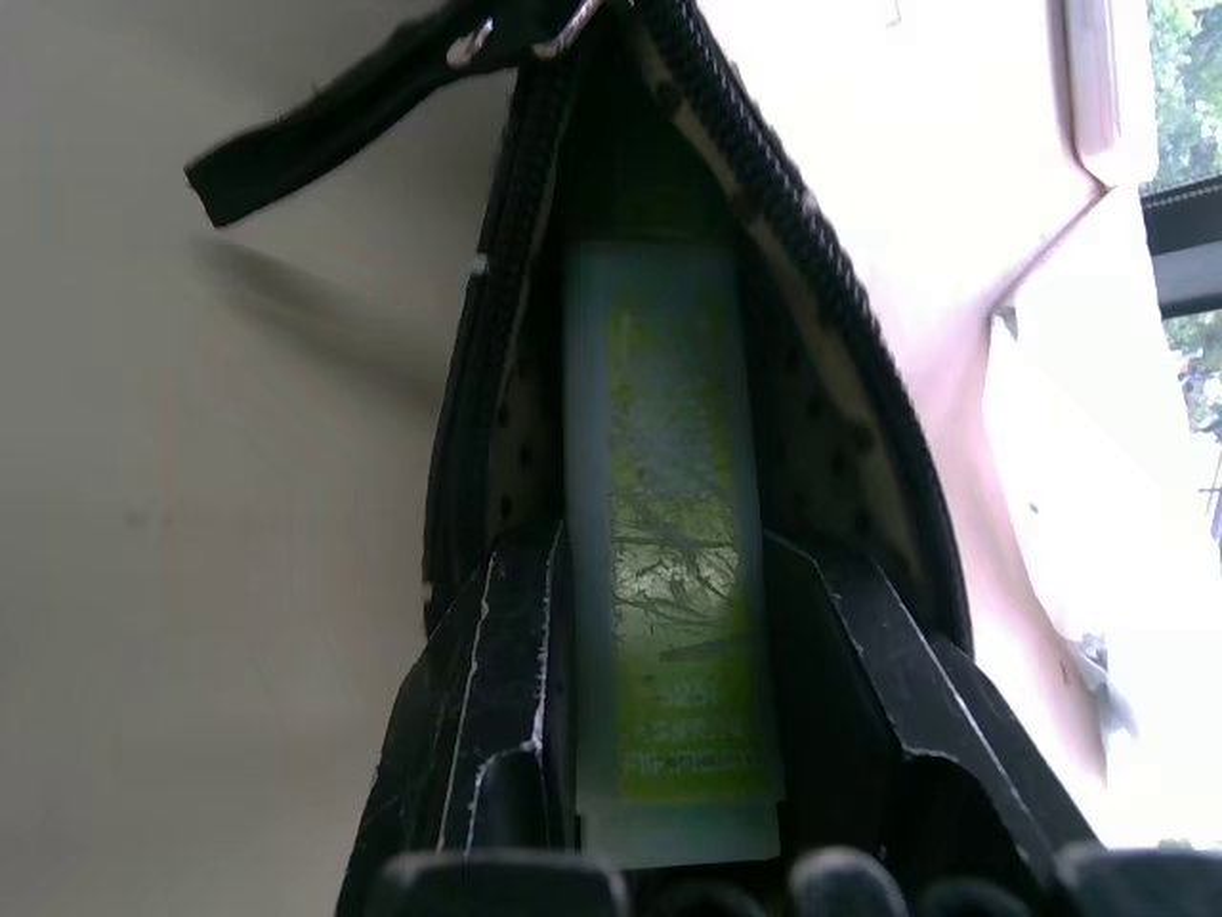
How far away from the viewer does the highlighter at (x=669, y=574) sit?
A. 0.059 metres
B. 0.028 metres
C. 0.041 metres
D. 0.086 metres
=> D. 0.086 metres
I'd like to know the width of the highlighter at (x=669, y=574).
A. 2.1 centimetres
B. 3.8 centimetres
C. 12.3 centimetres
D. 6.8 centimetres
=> A. 2.1 centimetres
